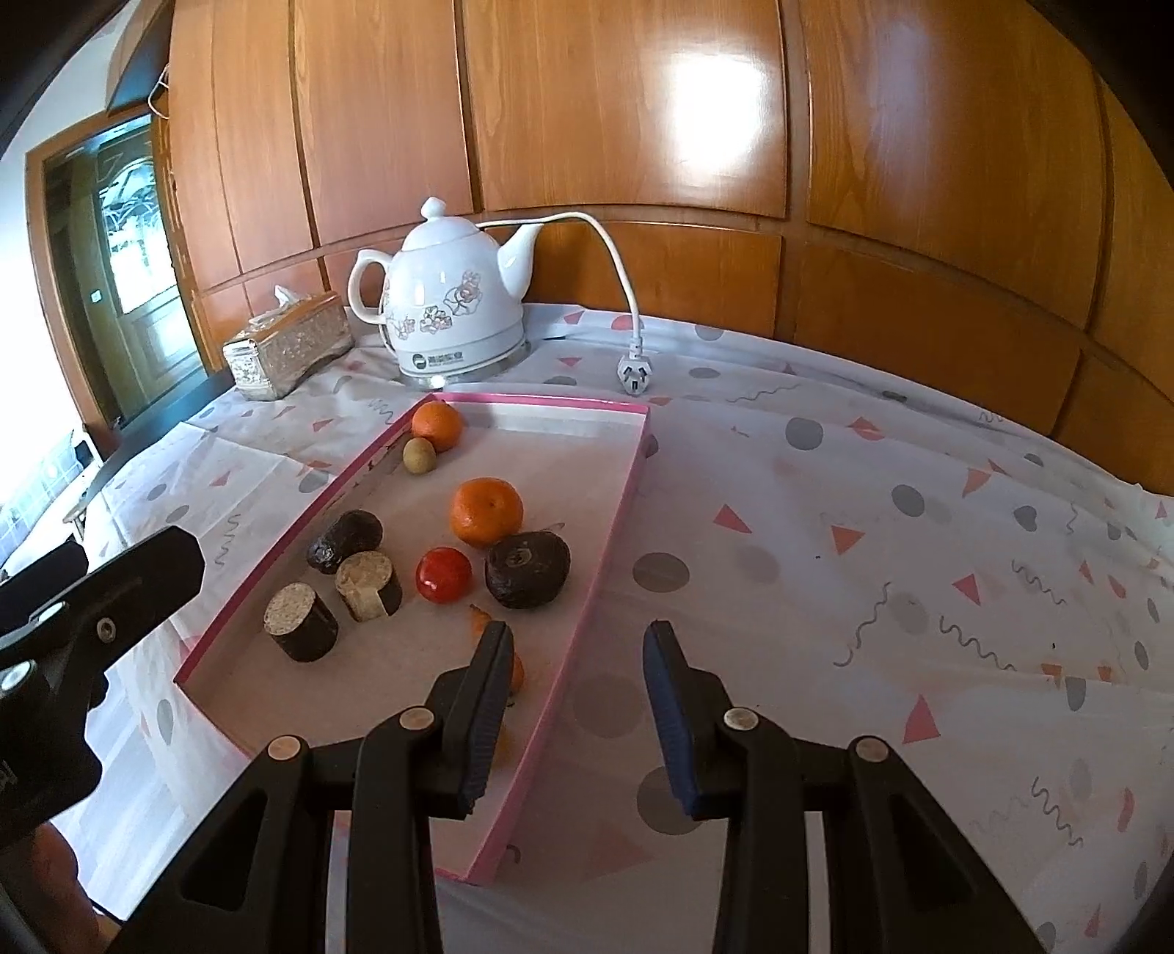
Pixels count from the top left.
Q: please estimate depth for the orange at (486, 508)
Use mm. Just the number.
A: 234
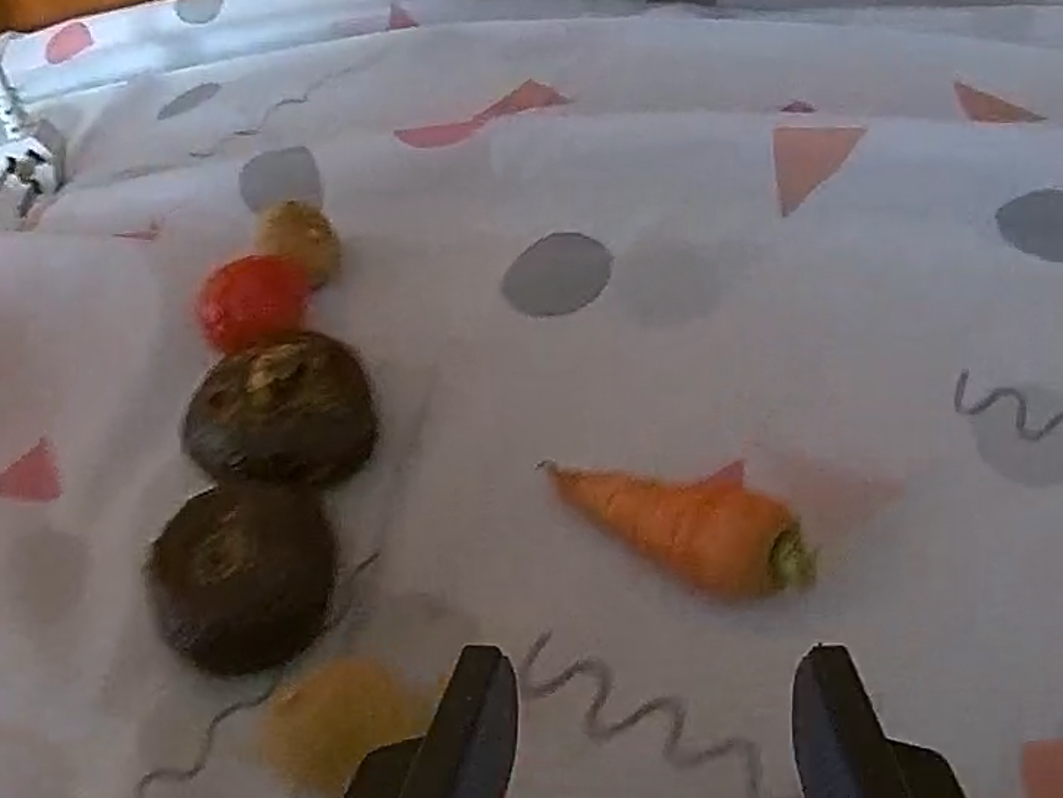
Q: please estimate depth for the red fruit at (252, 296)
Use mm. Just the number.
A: 218
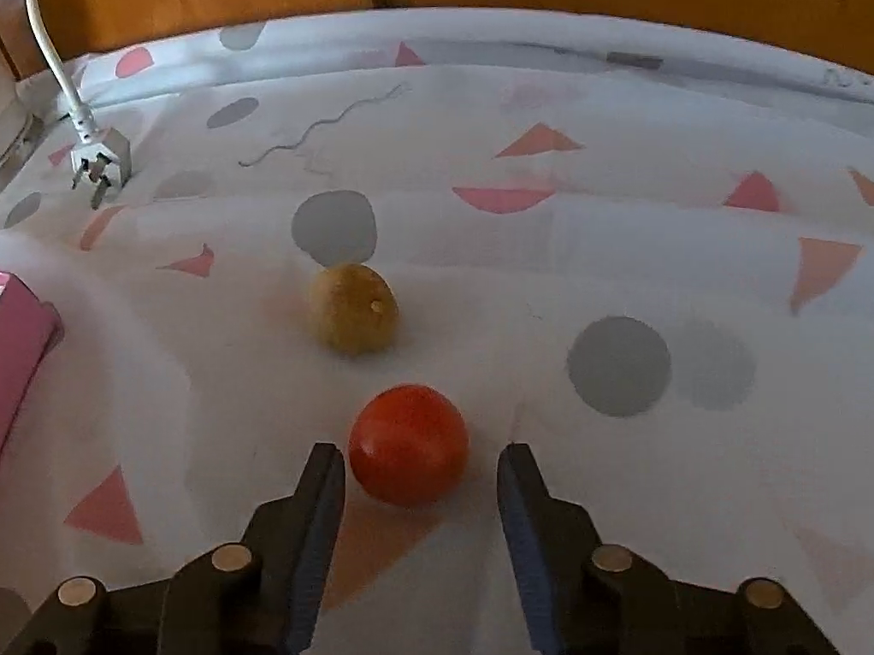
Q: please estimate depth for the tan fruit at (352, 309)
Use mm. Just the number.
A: 142
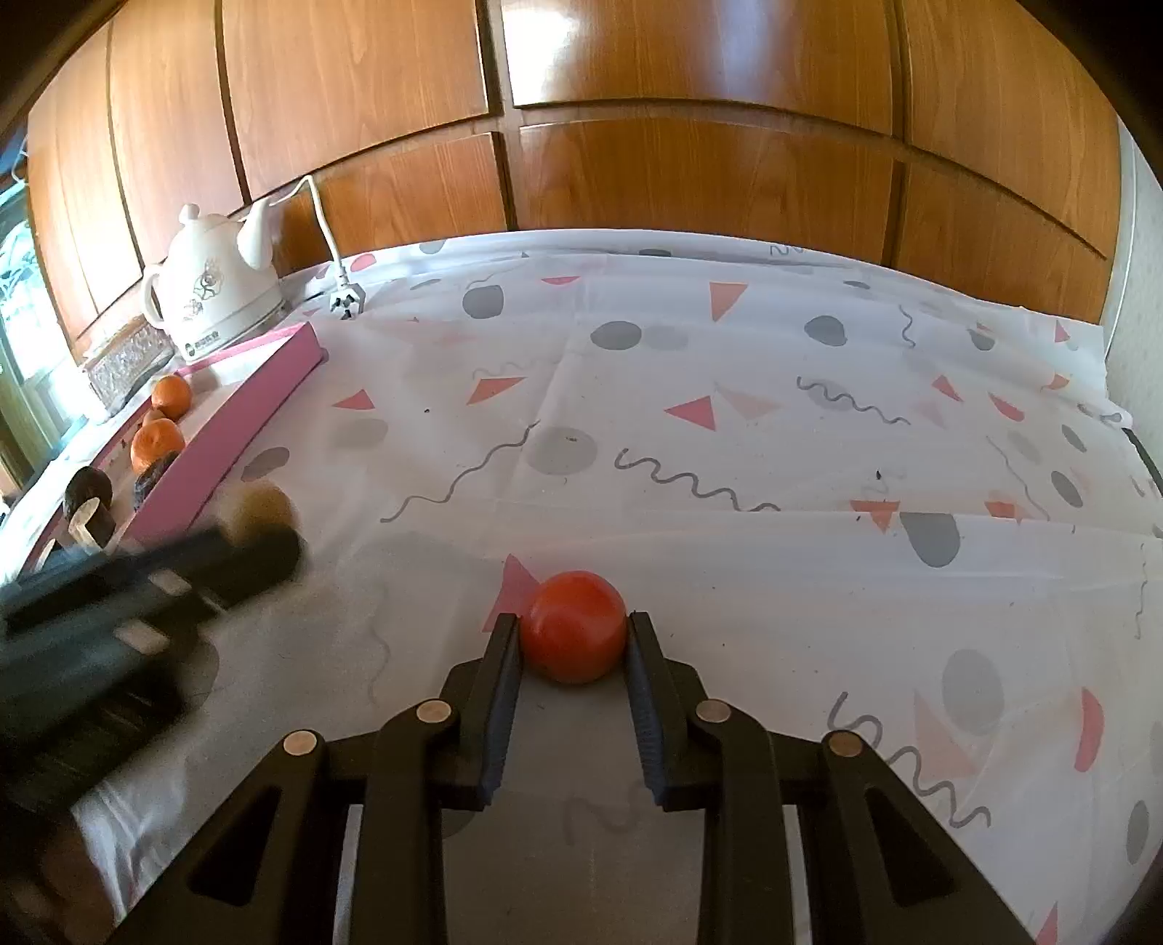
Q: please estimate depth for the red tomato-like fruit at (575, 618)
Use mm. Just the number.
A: 107
